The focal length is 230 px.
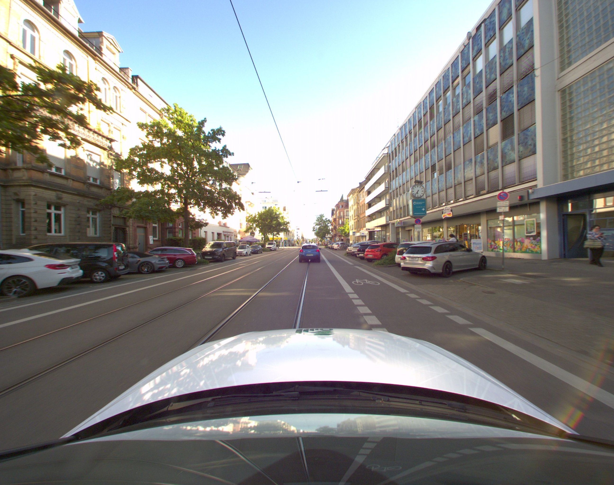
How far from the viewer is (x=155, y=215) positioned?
14.4 meters

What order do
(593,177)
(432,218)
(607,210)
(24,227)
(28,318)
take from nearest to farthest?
1. (28,318)
2. (593,177)
3. (607,210)
4. (24,227)
5. (432,218)

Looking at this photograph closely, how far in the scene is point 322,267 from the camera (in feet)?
46.0

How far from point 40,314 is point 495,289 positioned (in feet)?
39.5

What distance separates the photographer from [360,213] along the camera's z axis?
59.8 m

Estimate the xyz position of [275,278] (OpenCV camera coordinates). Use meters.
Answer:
(-1.58, 1.61, 10.07)

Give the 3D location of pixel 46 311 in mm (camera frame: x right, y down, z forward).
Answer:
(-6578, 1732, 5704)

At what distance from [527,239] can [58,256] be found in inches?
905

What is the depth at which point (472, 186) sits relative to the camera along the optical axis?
1776 cm

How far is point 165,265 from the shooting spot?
13.9m

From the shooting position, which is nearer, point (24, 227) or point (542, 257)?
point (542, 257)

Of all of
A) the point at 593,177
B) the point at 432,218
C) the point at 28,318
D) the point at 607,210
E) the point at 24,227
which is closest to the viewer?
the point at 28,318

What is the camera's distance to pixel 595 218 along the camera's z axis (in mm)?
10589

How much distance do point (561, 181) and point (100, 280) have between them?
21.7 metres

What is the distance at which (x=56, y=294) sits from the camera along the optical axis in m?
7.93

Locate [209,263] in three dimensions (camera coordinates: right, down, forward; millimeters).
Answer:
(-8878, 1953, 20152)

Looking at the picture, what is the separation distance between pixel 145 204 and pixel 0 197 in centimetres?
710

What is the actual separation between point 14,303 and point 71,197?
482 inches

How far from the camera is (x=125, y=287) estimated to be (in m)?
9.00

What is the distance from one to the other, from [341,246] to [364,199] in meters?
17.8

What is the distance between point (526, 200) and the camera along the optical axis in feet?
42.6

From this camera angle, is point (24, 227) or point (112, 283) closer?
point (112, 283)

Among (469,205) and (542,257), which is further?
(469,205)
